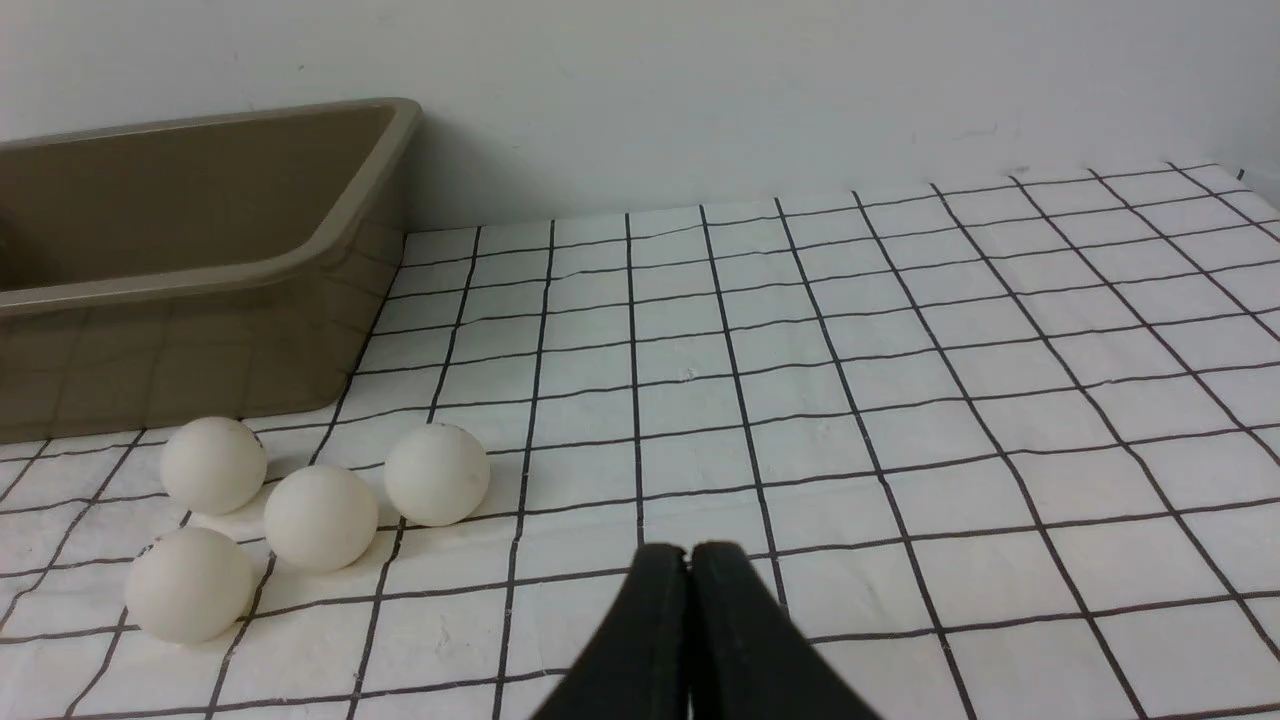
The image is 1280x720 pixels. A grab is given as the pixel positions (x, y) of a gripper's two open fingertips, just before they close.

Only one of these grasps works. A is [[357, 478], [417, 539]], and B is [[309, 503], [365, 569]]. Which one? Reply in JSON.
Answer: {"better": "B", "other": "slips"}

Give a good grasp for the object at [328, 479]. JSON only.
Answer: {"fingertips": [[286, 611], [379, 468]]}

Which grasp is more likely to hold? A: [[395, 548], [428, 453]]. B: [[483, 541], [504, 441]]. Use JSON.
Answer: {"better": "A", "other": "slips"}

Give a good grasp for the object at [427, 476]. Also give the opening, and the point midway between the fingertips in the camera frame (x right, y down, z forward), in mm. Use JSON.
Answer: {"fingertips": [[398, 559], [511, 440]], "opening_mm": 74, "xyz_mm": [-80, 48, 364]}

